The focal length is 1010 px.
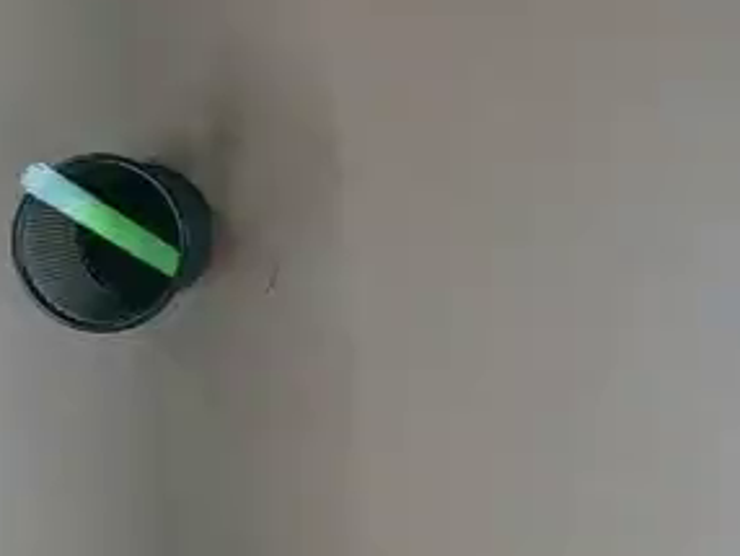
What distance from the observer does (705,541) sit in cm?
59.9

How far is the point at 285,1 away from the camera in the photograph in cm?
57.9

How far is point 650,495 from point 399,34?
1.016 ft

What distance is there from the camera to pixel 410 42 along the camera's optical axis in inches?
22.75

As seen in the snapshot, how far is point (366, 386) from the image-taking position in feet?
1.967

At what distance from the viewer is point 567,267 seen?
1.926 feet

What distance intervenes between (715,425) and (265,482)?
27.0 centimetres

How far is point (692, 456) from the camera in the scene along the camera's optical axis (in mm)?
595

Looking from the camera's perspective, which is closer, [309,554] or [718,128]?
[718,128]

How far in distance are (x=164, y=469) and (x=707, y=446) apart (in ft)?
1.066

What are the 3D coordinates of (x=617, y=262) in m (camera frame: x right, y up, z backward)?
(0.144, 0.009, -0.585)

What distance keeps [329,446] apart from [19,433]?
0.190 meters

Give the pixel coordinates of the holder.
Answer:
(112, 246)

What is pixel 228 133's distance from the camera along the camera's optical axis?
588mm

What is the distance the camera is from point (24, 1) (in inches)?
23.06

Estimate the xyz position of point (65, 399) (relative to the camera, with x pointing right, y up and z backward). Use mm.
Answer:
(-184, -73, -609)
